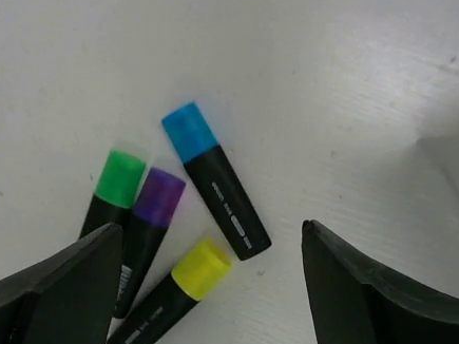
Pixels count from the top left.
Q1. To put the blue cap located at (188, 131) on the opposite side of the green marker located at (113, 197) in the camera's view, should it be moved right or left?
A1. left

Q2. A point further along the ray from the green marker located at (113, 197) past the blue cap located at (188, 131) lies on which side of the blue cap located at (188, 131), left or right?
A2. right

Q3. If pixel rows were numbered from the bottom of the photo upward, which of the purple marker located at (155, 206) or the blue cap located at (188, 131) would sit on a higher-numbered row?
A3. the blue cap

Q4. Would the purple marker located at (155, 206) be in the half of this photo touching the neighbouring image if the neighbour went on the left?
A4. yes

Q5. Looking from the bottom of the picture upward, is the purple marker located at (155, 206) seen later than the blue cap located at (188, 131)?
A5. no

